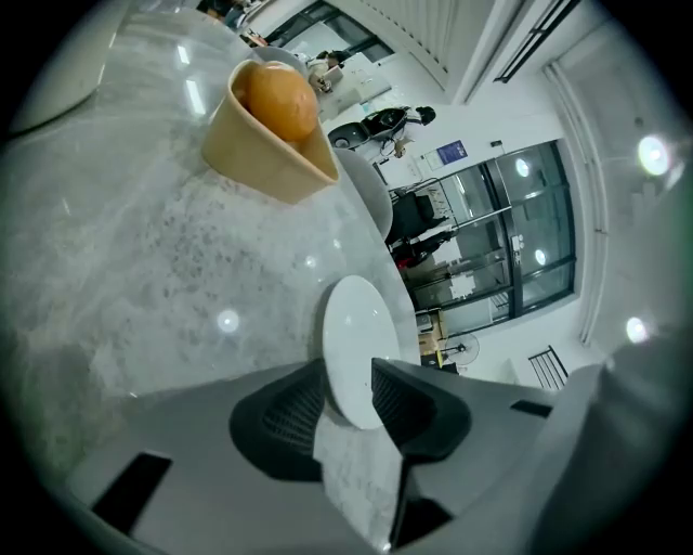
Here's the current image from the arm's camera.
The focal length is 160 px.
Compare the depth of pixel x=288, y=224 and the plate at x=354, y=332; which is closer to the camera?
Pixel x=288, y=224

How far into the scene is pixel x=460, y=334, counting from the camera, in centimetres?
325.5 centimetres

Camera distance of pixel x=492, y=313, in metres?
2.931 metres

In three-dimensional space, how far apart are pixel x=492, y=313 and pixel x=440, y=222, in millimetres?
2574 millimetres

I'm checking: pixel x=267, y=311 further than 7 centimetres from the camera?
Yes

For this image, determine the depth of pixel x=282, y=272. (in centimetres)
10.4 centimetres

